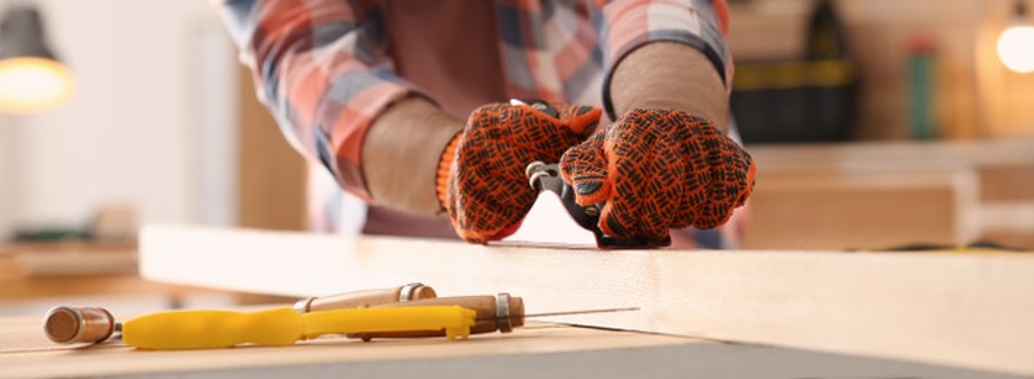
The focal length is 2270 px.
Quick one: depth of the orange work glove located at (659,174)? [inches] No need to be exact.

Looks like 56 inches.

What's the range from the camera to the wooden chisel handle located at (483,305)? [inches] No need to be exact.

The camera is 52 inches from the wooden chisel handle located at (483,305).

